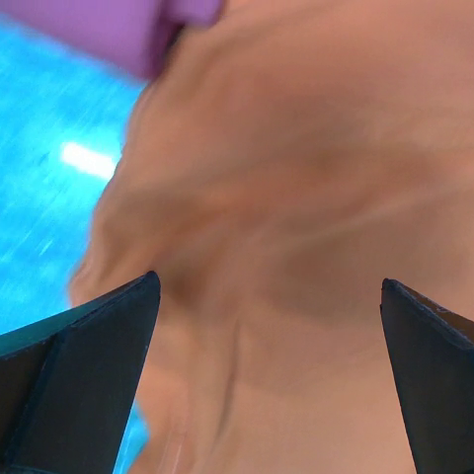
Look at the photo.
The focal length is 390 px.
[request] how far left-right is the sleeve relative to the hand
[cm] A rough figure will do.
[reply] left 3 cm
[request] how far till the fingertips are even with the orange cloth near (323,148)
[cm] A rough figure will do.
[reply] approximately 4 cm
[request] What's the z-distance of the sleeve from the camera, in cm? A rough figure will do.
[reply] approximately 9 cm
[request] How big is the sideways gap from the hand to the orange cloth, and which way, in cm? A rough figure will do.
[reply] right 2 cm
